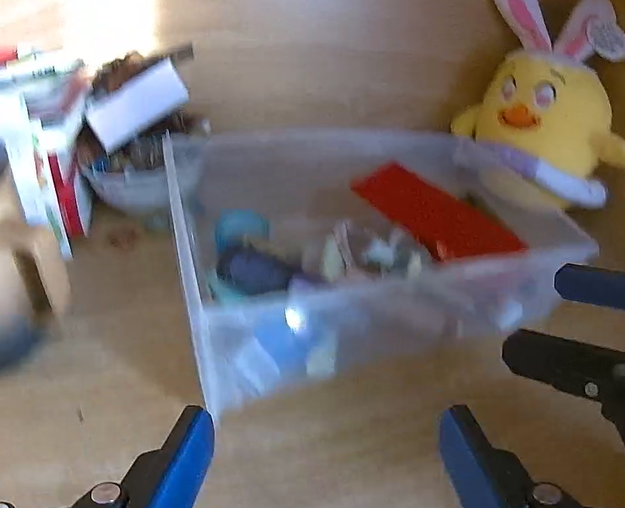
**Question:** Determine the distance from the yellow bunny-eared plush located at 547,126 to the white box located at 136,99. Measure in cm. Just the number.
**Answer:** 34.8

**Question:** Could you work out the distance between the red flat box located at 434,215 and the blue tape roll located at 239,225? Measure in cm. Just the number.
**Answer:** 13.1

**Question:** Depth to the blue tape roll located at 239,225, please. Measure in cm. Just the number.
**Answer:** 27.5

